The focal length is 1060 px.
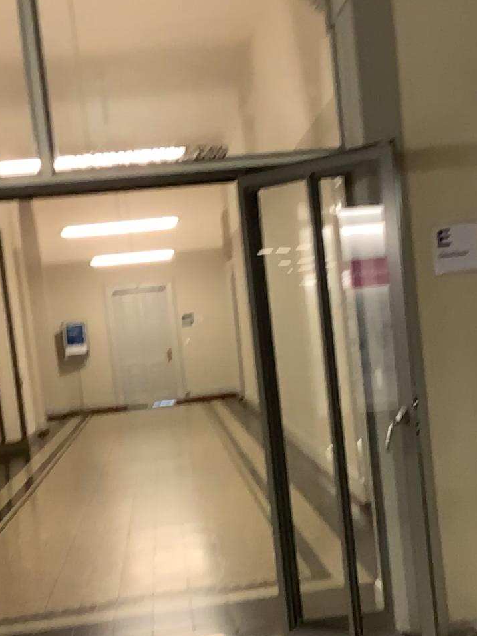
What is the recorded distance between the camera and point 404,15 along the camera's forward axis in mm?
4598

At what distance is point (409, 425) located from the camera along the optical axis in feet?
14.4

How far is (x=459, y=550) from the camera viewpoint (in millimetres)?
4579

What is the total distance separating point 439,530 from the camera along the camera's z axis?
15.0 feet

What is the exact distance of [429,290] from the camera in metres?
4.67

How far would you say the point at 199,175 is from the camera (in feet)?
15.2

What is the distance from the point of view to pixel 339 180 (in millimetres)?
4369
